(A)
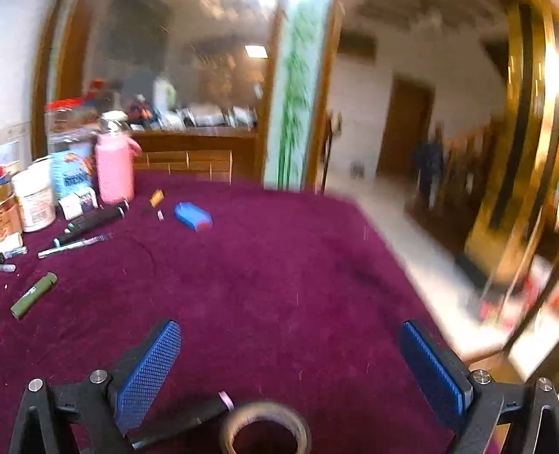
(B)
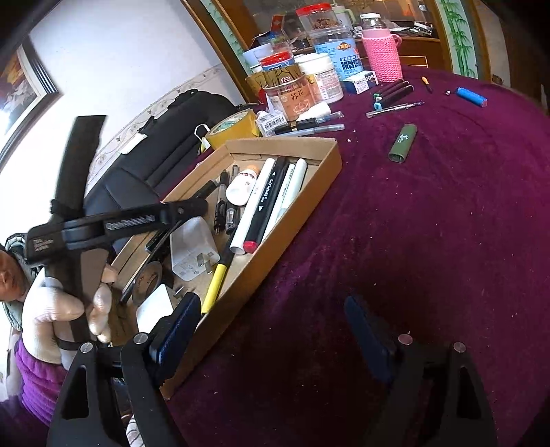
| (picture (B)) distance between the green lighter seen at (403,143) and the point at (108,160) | 1449 millimetres |
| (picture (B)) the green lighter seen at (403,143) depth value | 190 millimetres |
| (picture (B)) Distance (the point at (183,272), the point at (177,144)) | 1175 millimetres |
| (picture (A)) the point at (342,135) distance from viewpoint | 4237 millimetres |
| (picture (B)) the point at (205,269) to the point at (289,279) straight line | 87 millimetres |
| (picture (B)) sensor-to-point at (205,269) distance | 201 millimetres |
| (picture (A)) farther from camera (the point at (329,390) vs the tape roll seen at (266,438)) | the point at (329,390) |
